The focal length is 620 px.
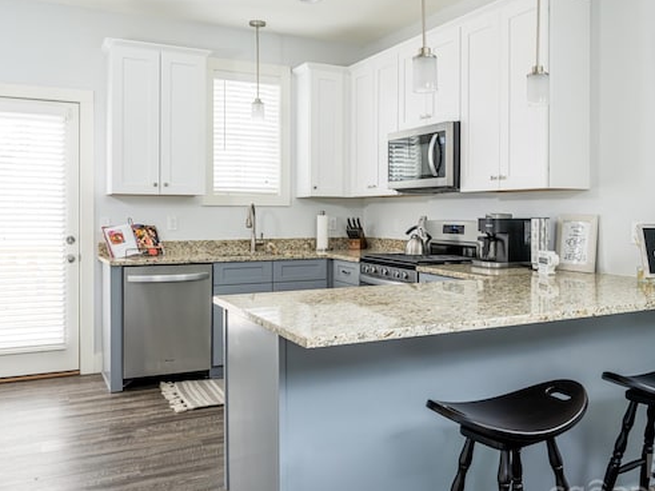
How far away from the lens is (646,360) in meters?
2.53

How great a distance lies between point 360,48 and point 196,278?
2633 millimetres

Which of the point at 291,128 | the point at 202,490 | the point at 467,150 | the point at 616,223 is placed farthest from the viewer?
the point at 291,128

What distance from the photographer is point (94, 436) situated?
131 inches

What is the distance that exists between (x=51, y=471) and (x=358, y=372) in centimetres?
176

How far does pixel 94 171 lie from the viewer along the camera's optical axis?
4.63m

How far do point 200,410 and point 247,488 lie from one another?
1.66m

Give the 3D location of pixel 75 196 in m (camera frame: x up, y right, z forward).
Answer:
(0.36, -1.84, 4.59)

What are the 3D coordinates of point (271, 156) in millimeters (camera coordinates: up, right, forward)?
(750, -471, 5243)

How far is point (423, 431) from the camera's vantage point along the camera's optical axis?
2.08m

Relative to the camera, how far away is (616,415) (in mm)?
2516

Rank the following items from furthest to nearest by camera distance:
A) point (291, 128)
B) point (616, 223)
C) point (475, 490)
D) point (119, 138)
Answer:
point (291, 128), point (119, 138), point (616, 223), point (475, 490)

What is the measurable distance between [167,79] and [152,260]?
1.35 meters

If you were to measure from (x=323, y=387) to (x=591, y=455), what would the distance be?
51.0 inches

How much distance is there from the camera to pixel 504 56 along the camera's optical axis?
339cm

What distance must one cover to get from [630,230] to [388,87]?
2.12 meters

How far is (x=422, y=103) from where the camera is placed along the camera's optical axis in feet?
13.5

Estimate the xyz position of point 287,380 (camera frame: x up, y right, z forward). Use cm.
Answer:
(-41, -12, 186)

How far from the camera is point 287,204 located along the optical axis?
5290 millimetres

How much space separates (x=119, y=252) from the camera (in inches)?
173

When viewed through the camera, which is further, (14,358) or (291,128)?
(291,128)

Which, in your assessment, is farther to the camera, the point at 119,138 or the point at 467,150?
the point at 119,138

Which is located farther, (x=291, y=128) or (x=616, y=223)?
(x=291, y=128)
